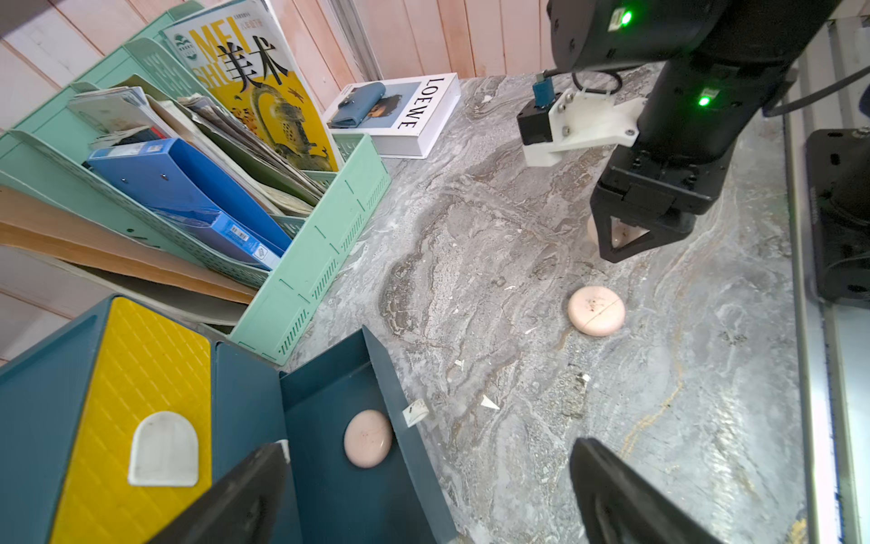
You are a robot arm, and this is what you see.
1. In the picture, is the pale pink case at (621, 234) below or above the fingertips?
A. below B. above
B
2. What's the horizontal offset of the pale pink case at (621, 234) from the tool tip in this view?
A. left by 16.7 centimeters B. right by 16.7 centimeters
B
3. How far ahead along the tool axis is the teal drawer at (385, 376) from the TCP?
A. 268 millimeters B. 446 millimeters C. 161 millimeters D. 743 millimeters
C
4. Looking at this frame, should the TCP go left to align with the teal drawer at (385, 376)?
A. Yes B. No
A
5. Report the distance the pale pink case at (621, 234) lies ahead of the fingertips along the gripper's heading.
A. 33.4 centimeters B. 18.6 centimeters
B
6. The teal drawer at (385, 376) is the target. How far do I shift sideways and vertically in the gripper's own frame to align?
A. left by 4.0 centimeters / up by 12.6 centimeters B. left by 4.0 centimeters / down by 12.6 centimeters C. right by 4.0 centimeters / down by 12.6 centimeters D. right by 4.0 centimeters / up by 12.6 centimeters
B
